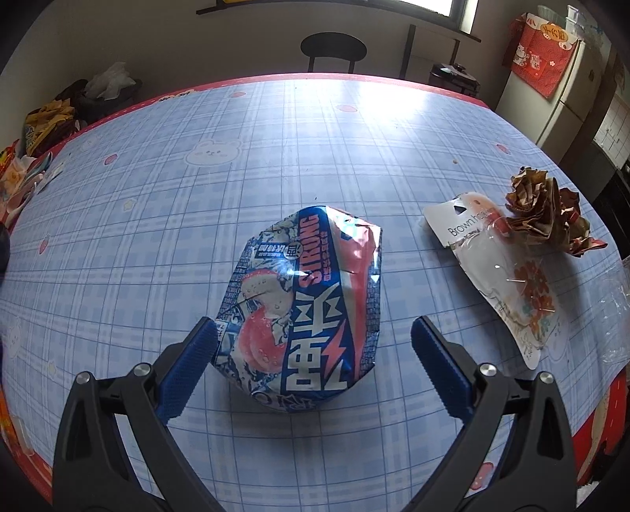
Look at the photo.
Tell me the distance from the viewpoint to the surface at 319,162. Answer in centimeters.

22.4

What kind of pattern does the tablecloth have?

The tablecloth has a plaid pattern with small cartoon-like prints scattered on it.

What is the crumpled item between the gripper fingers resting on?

It is resting on a table covered with a cloth.

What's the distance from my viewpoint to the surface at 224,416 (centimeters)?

11.1

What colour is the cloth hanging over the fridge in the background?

The cloth over the fridge is red.

